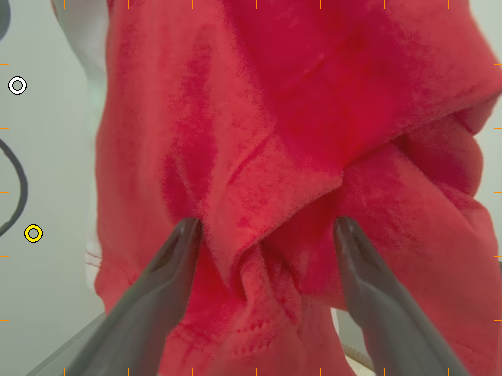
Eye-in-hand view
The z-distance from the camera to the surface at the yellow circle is 25.9 inches.
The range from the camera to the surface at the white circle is 22.8 inches.
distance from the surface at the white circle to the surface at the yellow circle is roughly 10.5 inches
